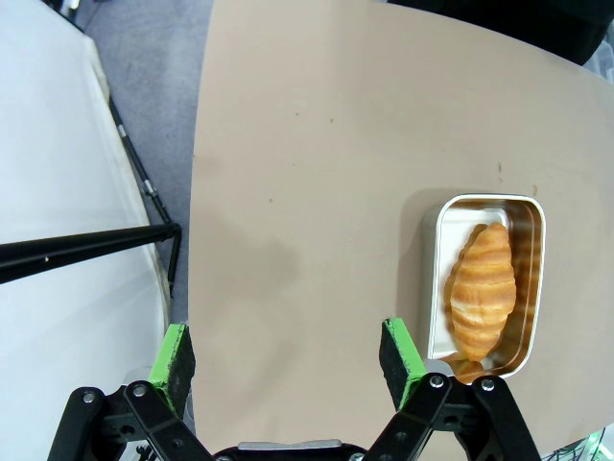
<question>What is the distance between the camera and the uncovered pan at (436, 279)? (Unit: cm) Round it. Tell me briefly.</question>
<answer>The uncovered pan at (436, 279) appears at a camera distance of 32 centimetres.</answer>
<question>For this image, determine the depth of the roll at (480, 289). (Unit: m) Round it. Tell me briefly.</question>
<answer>From where the picture was taken, the roll at (480, 289) is about 0.31 metres away.</answer>
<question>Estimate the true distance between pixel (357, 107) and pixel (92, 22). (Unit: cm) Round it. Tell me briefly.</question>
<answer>The direct distance between pixel (357, 107) and pixel (92, 22) works out to 138 centimetres.</answer>
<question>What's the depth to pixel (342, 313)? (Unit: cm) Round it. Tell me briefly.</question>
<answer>Pixel (342, 313) has a depth from the camera of 34 centimetres.</answer>
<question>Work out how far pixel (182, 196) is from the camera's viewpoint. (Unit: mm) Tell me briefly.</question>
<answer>Pixel (182, 196) sits 1136 millimetres from the camera.</answer>
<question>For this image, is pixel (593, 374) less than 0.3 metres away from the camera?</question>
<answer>No.</answer>
